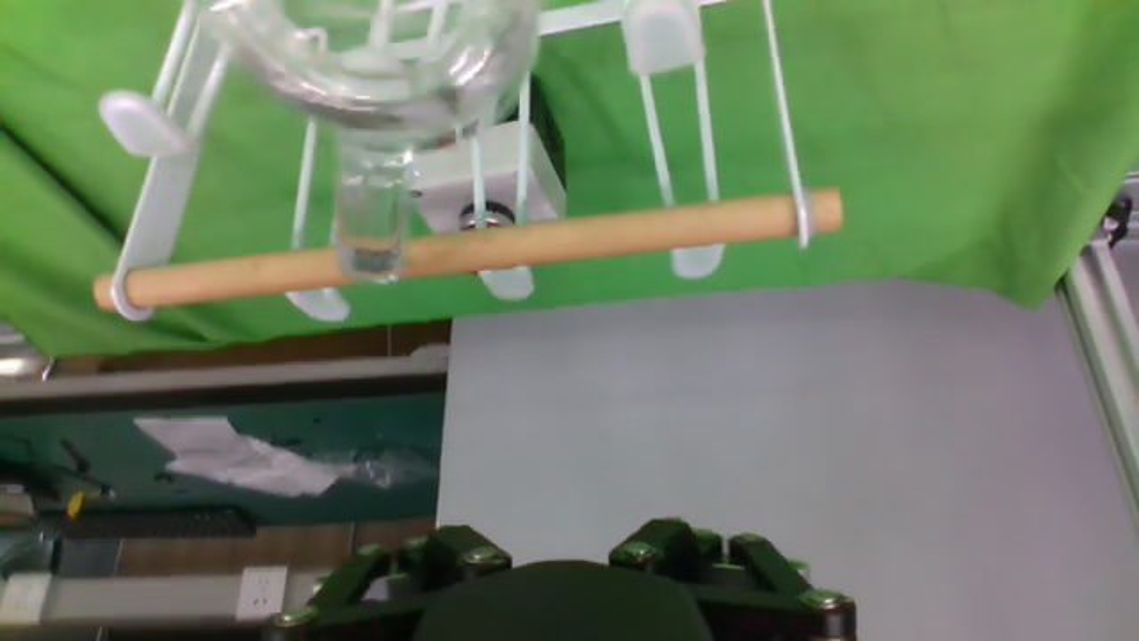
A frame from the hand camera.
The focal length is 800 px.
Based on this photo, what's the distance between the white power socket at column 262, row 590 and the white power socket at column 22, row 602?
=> ~19.2 inches
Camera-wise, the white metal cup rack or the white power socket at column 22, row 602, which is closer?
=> That's the white metal cup rack.
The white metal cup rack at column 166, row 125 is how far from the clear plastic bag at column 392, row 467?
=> Looks like 35.9 inches.
